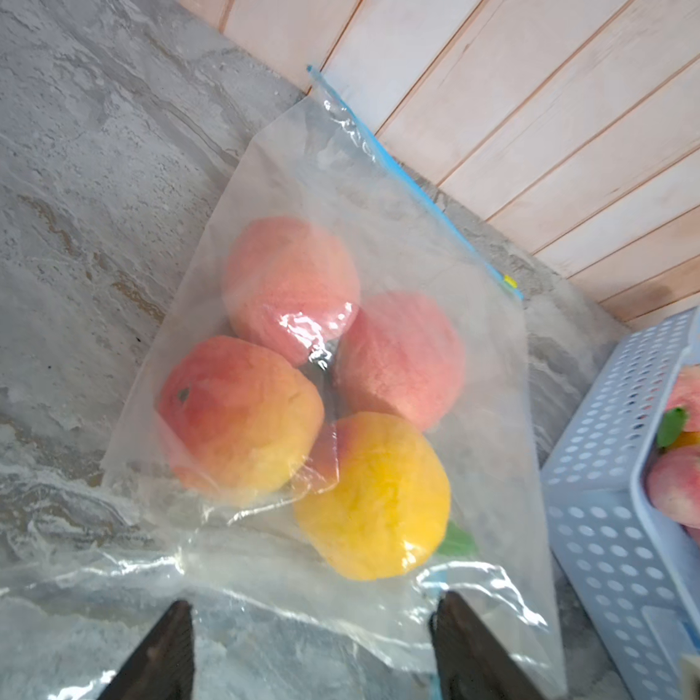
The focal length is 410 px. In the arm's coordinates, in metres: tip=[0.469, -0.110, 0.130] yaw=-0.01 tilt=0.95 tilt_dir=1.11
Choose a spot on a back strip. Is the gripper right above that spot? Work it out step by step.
Back strip: at (408, 182)
Spot straight below the gripper: (184, 578)
Error right in the picture ~ 0.154 m
Error up in the picture ~ 0.281 m
Picture right, in the arm's axes = (cos(yaw), sin(yaw)) = (cos(-0.01), sin(-0.01)) = (1.000, -0.010)
Picture up, in the arm's axes = (-sin(yaw), cos(yaw)) = (0.010, 1.000)
Move = error right * picture right + error up * picture up = 0.154 * (1.000, -0.010) + 0.281 * (0.010, 1.000) = (0.157, 0.279) m
Goal = tip + move = (0.469, -0.110) + (0.157, 0.279) = (0.626, 0.169) m
Distance to move = sqrt(0.157**2 + 0.279**2) = 0.320 m
Lined up (within 0.02 m)? 0.320 >= 0.02, so no
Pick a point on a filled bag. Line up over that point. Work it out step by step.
Filled bag: at (408, 242)
Spot straight below the gripper: (184, 578)
Error right in the picture ~ 0.154 m
Error up in the picture ~ 0.227 m
Picture right, in the arm's axes = (cos(yaw), sin(yaw)) = (cos(-0.01), sin(-0.01)) = (1.000, -0.010)
Picture up, in the arm's axes = (-sin(yaw), cos(yaw)) = (0.010, 1.000)
Move = error right * picture right + error up * picture up = 0.154 * (1.000, -0.010) + 0.227 * (0.010, 1.000) = (0.156, 0.225) m
Goal = tip + move = (0.469, -0.110) + (0.156, 0.225) = (0.625, 0.115) m
Distance to move = sqrt(0.156**2 + 0.225**2) = 0.274 m
Lined up already (within 0.02 m)? 0.274 >= 0.02, so no
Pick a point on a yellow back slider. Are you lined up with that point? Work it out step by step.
Yellow back slider: at (510, 281)
Spot straight below the gripper: (184, 578)
Error right in the picture ~ 0.287 m
Error up in the picture ~ 0.235 m
Picture right, in the arm's axes = (cos(yaw), sin(yaw)) = (cos(-0.01), sin(-0.01)) = (1.000, -0.010)
Picture up, in the arm's axes = (-sin(yaw), cos(yaw)) = (0.010, 1.000)
Move = error right * picture right + error up * picture up = 0.287 * (1.000, -0.010) + 0.235 * (0.010, 1.000) = (0.289, 0.232) m
Goal = tip + move = (0.469, -0.110) + (0.289, 0.232) = (0.758, 0.122) m
Distance to move = sqrt(0.289**2 + 0.232**2) = 0.371 m
Lined up (within 0.02 m)? 0.371 >= 0.02, so no
